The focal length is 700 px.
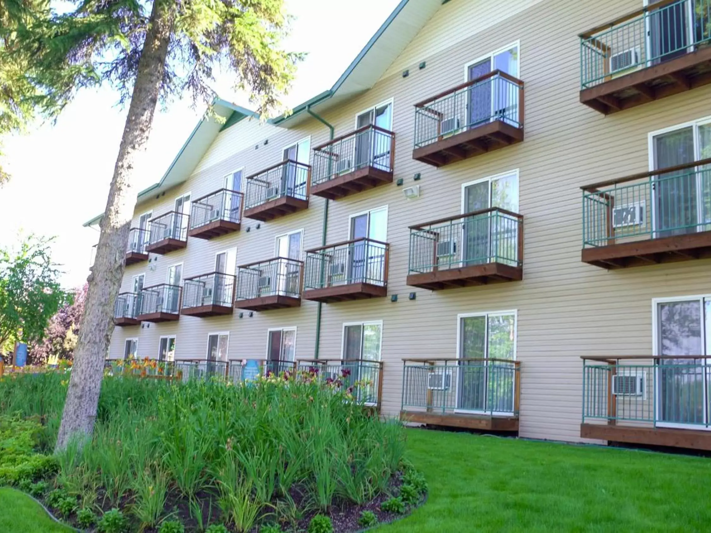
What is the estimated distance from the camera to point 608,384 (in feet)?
39.2

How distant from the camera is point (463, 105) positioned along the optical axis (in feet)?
53.2

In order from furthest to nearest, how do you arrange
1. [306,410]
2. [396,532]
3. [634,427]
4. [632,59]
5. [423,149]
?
1. [423,149]
2. [632,59]
3. [634,427]
4. [306,410]
5. [396,532]

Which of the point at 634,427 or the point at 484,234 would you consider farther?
the point at 484,234

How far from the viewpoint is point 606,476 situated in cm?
824

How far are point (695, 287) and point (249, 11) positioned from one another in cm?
869

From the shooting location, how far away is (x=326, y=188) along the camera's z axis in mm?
19032

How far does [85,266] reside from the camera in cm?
3629

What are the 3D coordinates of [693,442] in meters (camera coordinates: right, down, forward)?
(4.84, 2.52, 10.28)

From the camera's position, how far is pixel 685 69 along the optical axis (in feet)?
38.5

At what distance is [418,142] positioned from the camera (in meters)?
16.8

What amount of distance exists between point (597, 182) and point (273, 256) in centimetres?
1173

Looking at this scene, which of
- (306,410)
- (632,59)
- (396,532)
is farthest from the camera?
(632,59)

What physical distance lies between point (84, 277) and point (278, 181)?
102ft

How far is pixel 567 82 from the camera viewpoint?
14.4 meters

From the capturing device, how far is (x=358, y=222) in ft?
62.8

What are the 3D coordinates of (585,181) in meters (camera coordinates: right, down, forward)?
(4.39, -1.63, 13.56)

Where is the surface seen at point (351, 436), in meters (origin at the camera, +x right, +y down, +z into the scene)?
(-0.05, 2.01, 8.25)

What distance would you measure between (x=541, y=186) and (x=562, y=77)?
2.29 m

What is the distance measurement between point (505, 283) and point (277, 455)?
27.4 feet

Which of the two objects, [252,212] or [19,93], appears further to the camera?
[252,212]

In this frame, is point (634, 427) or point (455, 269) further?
point (455, 269)

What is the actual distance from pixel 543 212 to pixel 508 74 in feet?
10.6
